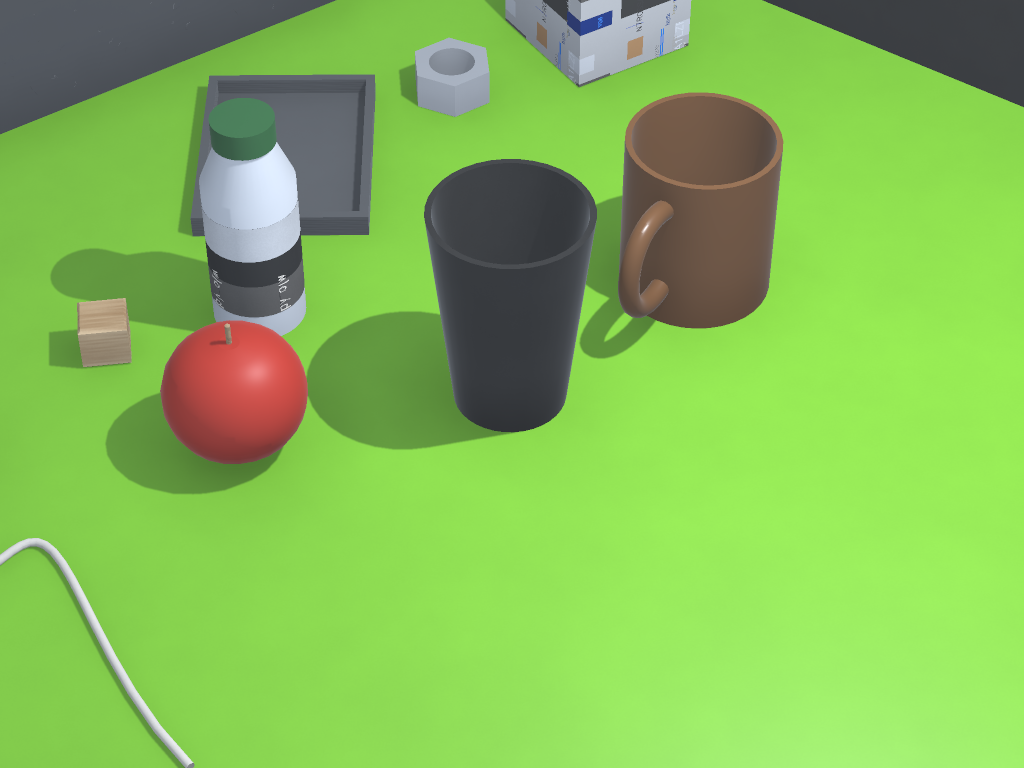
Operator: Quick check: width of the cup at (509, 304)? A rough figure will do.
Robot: 7 cm.
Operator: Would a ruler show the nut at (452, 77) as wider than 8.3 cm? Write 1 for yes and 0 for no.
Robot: 0
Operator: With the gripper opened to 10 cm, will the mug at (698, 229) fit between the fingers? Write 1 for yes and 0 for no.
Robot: 1
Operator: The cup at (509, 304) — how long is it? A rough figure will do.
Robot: 12 cm.
